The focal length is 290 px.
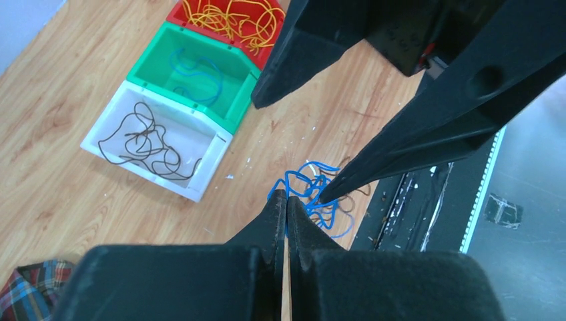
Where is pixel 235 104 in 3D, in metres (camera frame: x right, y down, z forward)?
(-0.086, -0.095, 0.468)

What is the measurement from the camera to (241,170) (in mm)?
486

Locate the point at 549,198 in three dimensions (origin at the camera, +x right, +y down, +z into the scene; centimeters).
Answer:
(43.5, 5.9, 47.3)

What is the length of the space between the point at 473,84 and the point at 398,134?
29 millimetres

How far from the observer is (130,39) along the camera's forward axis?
21.82 inches

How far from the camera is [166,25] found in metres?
0.469

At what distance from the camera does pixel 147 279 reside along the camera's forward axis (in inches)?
1.27

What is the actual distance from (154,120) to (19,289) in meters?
0.300

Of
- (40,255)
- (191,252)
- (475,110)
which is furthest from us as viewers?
(40,255)

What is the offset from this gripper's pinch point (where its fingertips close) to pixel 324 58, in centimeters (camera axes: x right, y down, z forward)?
(2.1, -7.7, 1.1)

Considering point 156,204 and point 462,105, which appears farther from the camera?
point 156,204

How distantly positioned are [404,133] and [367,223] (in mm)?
389

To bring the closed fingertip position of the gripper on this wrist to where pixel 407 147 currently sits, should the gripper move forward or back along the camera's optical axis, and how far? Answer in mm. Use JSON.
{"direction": "back", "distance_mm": 34}

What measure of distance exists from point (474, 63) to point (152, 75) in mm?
501

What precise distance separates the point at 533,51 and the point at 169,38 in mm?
519

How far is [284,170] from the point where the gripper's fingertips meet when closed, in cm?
33.7

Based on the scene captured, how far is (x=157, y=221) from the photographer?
1.516ft

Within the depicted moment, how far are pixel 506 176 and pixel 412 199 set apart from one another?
0.169 meters

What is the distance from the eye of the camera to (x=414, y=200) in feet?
1.555

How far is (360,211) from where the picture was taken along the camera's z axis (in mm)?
469

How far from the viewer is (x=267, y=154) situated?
0.494 metres

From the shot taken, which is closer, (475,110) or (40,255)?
(475,110)

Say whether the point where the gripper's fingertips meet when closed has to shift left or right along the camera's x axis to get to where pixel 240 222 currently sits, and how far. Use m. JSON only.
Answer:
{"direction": "left", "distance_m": 0.075}

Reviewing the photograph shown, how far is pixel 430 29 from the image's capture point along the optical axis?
0.125 metres

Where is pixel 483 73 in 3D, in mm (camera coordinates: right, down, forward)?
(59, -27, 86)

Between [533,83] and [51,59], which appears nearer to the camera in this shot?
[533,83]

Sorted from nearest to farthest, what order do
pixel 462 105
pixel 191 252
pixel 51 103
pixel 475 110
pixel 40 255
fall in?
1. pixel 191 252
2. pixel 462 105
3. pixel 475 110
4. pixel 40 255
5. pixel 51 103
